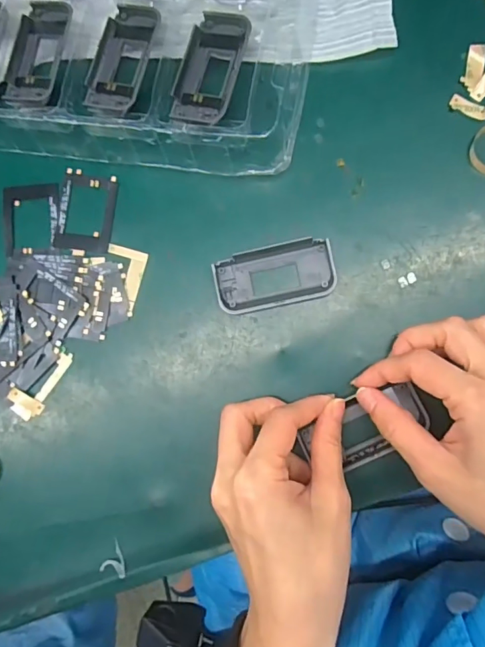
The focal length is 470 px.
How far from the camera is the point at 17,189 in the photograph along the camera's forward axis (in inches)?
12.84

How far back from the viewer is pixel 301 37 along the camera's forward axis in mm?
304

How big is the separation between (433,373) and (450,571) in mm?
143

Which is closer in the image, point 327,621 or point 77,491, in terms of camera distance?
point 327,621

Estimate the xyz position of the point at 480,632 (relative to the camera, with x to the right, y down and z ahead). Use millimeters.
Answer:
(108, 140, 213)

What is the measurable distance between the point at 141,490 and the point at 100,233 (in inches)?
6.81

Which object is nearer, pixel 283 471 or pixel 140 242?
pixel 283 471

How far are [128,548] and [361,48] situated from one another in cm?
35.6

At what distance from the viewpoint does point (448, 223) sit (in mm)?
292

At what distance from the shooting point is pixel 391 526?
38.4 centimetres

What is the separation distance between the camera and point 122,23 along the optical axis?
31.0 centimetres

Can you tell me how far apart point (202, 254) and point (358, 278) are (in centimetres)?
10.3

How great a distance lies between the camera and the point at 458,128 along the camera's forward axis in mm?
291

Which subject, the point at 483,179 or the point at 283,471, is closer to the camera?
the point at 283,471

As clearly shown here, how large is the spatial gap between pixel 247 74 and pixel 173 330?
0.167 metres

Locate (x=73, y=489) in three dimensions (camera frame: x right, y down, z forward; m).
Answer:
(-0.111, 0.109, 0.308)

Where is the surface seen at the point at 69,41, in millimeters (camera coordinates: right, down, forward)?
(-115, -188, 308)

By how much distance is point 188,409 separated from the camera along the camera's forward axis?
304 mm

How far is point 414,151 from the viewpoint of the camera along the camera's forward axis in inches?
11.51

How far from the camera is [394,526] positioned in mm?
383

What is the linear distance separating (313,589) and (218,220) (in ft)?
0.721
